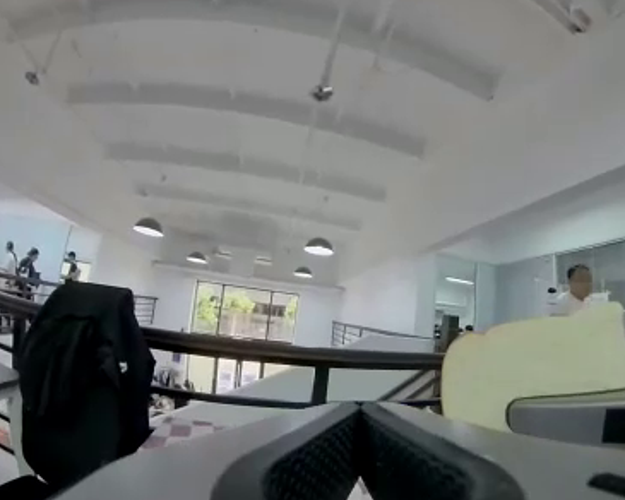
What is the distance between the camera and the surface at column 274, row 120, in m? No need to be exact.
3.4
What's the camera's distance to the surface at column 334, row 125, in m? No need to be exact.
3.3
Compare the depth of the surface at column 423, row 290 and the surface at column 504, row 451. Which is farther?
surface at column 423, row 290
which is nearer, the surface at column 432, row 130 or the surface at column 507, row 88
surface at column 507, row 88
